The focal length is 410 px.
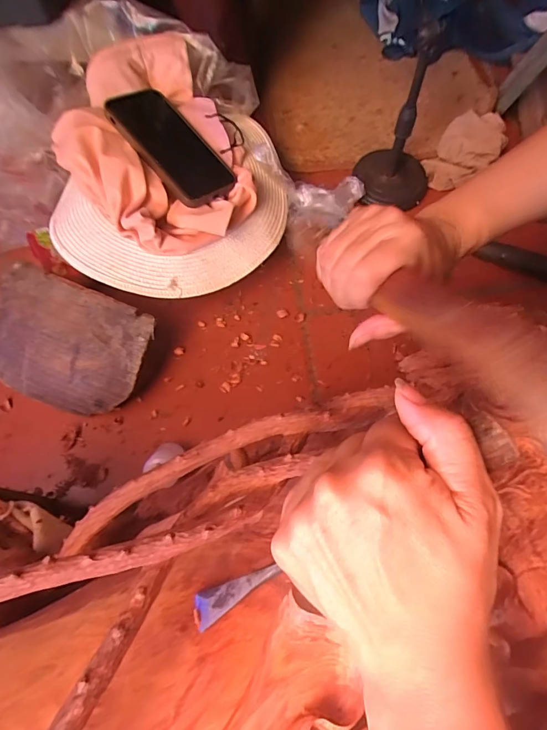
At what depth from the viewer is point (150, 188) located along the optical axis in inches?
18.05

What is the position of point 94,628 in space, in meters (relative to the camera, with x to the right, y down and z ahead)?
(-0.088, 0.130, 0.203)

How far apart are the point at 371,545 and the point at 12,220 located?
617mm

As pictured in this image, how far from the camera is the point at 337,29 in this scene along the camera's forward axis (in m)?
0.734

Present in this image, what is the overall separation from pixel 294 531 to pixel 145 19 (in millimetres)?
642

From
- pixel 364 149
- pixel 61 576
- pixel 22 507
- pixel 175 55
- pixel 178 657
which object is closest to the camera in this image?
pixel 61 576

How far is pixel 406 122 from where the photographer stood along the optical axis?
1.698ft

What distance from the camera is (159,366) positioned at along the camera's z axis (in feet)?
1.678

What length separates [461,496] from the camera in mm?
157

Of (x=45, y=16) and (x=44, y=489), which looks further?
(x=45, y=16)

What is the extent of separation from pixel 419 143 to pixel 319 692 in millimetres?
706

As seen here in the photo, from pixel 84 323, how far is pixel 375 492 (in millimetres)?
405

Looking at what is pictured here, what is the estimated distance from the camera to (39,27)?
52.4 centimetres

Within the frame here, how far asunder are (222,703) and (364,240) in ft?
0.858

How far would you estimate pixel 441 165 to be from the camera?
2.017ft

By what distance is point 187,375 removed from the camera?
1.672 feet

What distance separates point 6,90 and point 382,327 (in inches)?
19.50

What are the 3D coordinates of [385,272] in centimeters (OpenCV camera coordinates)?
(6.7, -5.6, 25.0)

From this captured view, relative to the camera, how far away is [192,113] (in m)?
0.507

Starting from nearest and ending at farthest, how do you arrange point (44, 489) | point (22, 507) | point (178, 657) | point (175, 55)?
1. point (178, 657)
2. point (22, 507)
3. point (44, 489)
4. point (175, 55)

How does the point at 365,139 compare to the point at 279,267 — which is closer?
the point at 279,267

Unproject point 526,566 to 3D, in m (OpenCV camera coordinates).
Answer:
(0.134, 0.107, 0.220)

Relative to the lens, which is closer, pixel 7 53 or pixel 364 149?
pixel 7 53
